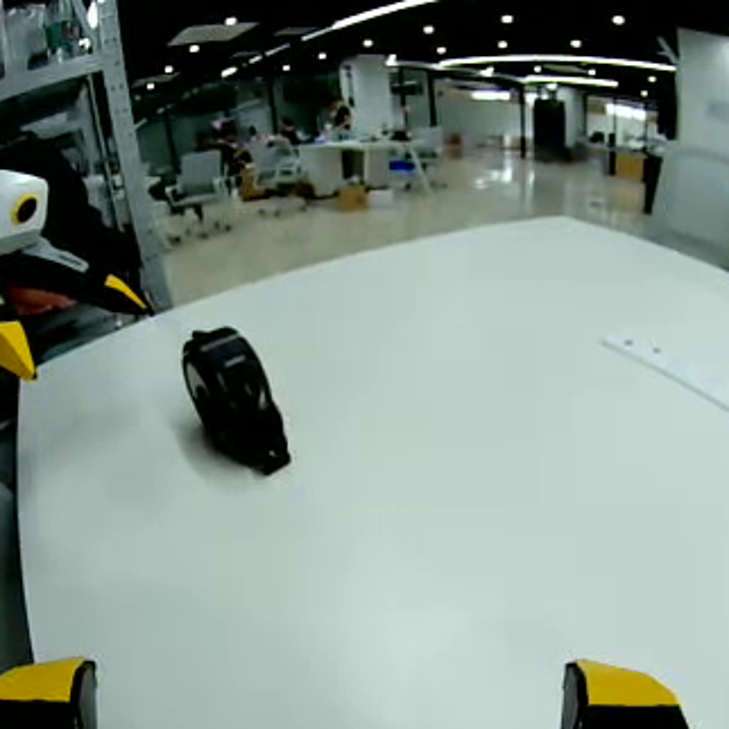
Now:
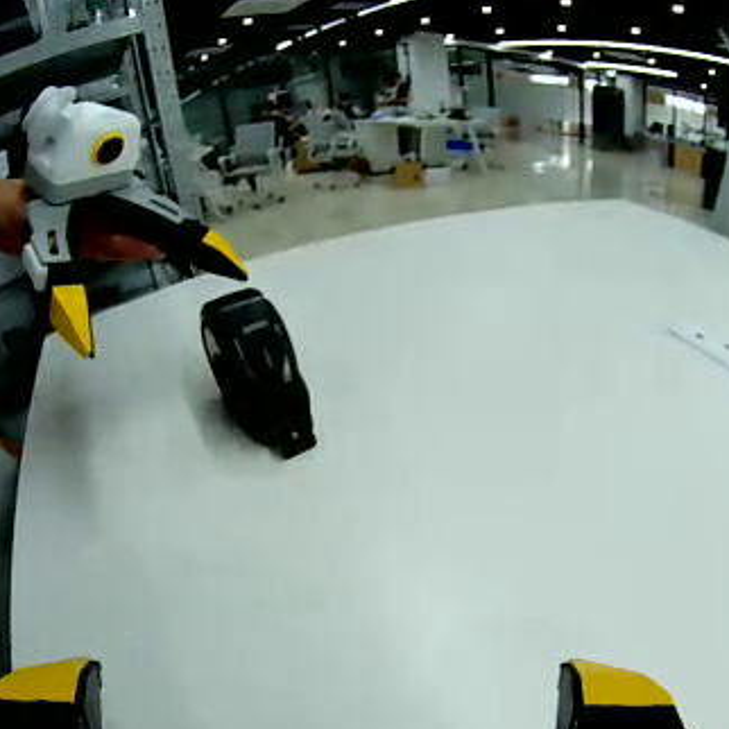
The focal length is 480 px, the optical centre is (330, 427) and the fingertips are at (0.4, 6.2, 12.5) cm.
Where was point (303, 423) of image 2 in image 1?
[279, 443]
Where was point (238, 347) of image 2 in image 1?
[221, 381]
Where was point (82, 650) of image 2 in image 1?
[79, 652]
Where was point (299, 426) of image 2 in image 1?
[276, 446]
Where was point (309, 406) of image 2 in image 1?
[282, 428]
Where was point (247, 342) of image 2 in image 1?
[229, 376]
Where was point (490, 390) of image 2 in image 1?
[444, 406]
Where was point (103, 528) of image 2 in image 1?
[101, 549]
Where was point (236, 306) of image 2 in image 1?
[215, 344]
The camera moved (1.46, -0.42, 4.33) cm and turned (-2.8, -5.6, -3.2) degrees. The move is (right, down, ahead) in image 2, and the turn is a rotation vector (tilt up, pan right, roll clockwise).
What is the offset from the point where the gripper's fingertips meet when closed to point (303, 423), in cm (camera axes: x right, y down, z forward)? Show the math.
In image 1: (279, 443)
Lens distortion: small
With the camera's turn undone = (279, 443) rotated by (2.8, 5.6, 3.2) degrees = (326, 418)
Shift in x = 326 - 303 = 23 px
Pixels from centre = 326 - 330 = -4 px
Depth = (focal length * move right - pixels from centre * move ahead) / shift = (480 * 1.46 - (-4) * 4.33) / 23 = (700.8 - (-17.32)) / 23 = 718.12 / 23 = 31.2 cm
Right of the camera = (x - centre x) * depth / focal length = (303 - 330) * 31.2 / 480 = -1.8 cm
Down from the camera = (y - centre y) * depth / focal length = (423 - 427) * 31.2 / 480 = -0.3 cm
From the fingertips = (right, down, depth) - fingertips = (-1.8, -0.3, 31.2) - (0.4, 6.2, 12.5) = (-2.2, -6.5, 18.7) cm
Would the fingertips close on that exact spot? no
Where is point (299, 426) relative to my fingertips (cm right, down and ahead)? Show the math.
In image 1: (276, 446)
Lens distortion: small
With the camera's turn undone = (276, 446) rotated by (2.8, 5.6, 3.2) degrees = (323, 421)
Shift in x = 323 - 299 = 24 px
Pixels from centre = 323 - 330 = -7 px
Depth = (focal length * move right - pixels from centre * move ahead) / shift = (480 * 1.46 - (-7) * 4.33) / 24 = (700.8 - (-30.31)) / 24 = 731.11 / 24 = 30.5 cm
Right of the camera = (x - centre x) * depth / focal length = (299 - 330) * 30.5 / 480 = -2.0 cm
Down from the camera = (y - centre y) * depth / focal length = (426 - 427) * 30.5 / 480 = -0.1 cm
From the fingertips = (right, down, depth) - fingertips = (-2.0, -0.1, 30.5) - (0.4, 6.2, 12.5) = (-2.4, -6.3, 18.0) cm
Would the fingertips close on that exact spot? no
